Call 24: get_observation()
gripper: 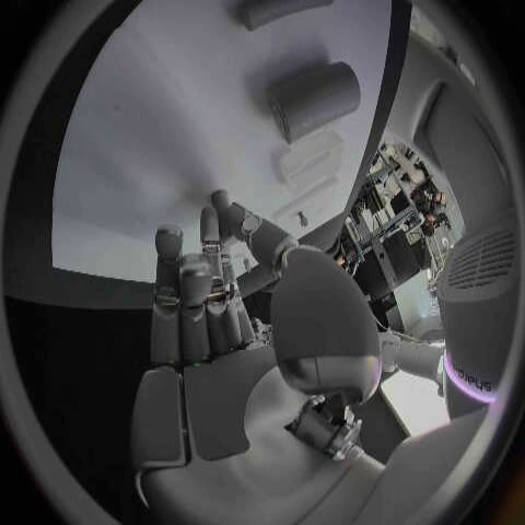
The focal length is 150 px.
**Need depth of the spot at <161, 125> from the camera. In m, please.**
Depth: 0.064 m.

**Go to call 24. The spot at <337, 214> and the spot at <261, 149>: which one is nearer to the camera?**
I'd say the spot at <261, 149>.

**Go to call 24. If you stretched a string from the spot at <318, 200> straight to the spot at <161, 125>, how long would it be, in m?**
Best guess: 0.229 m.

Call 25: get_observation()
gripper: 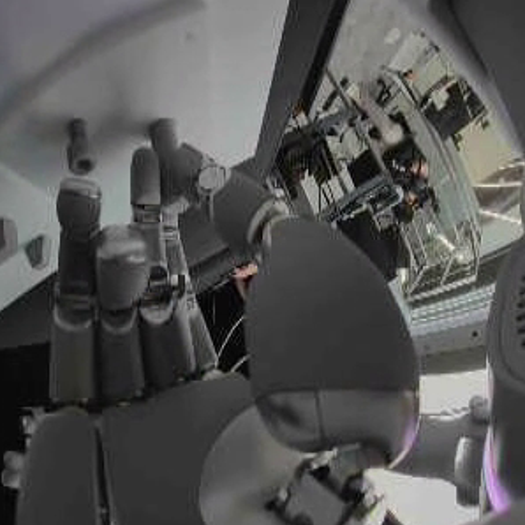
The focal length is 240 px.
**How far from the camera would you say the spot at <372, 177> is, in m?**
1.267 m or so.

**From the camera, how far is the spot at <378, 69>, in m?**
The depth is 1.728 m.

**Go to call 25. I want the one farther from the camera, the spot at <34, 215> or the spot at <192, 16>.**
I think the spot at <34, 215>.

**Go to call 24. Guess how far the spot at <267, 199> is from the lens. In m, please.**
It's about 0.183 m away.

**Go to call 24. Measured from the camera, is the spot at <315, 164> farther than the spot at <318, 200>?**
No.

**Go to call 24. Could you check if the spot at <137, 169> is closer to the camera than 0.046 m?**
No.

